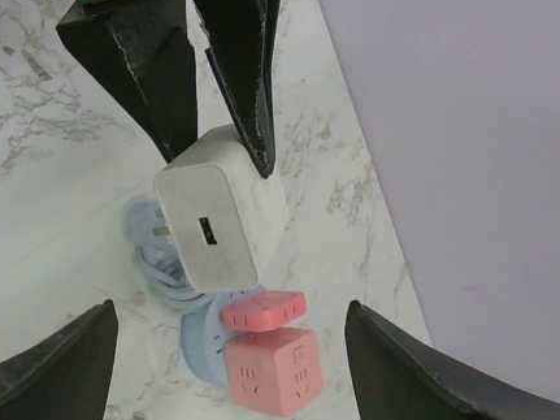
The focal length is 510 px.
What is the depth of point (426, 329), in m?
0.811
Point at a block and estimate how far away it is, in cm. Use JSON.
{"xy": [273, 368], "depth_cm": 40.8}
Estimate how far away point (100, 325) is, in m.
0.132
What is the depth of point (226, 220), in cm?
18.8
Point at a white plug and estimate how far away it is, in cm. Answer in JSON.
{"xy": [225, 212], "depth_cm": 18.6}
